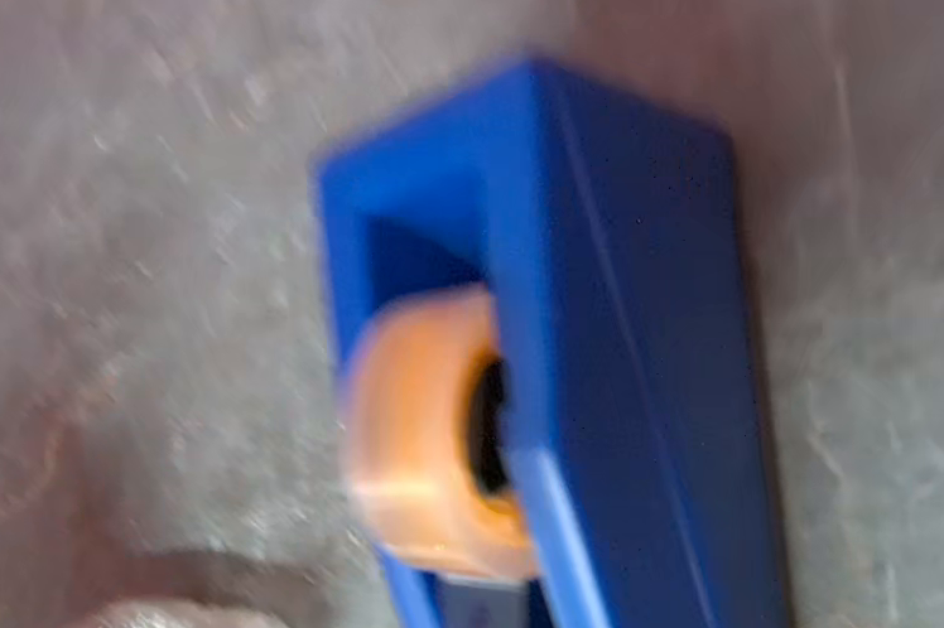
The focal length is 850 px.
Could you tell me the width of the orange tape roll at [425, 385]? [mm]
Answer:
26 mm.
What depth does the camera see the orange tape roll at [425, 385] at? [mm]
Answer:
135 mm.
